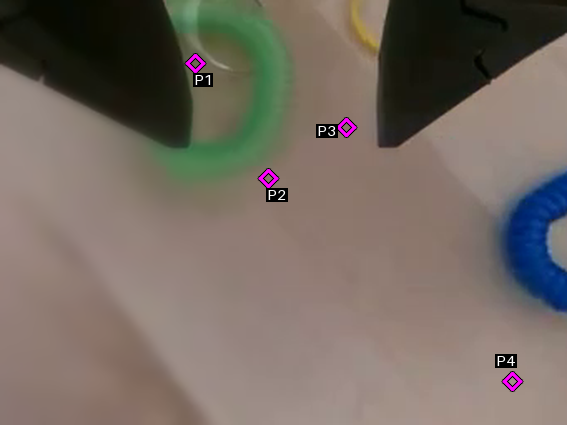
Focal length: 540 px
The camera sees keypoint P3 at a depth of 15.1 cm.
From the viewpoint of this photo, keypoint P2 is 14.8 cm away.
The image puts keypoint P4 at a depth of 13.8 cm.
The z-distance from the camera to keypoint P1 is 15.3 cm.
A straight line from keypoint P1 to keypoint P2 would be 3.8 cm long.
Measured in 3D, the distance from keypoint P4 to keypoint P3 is 8.2 cm.
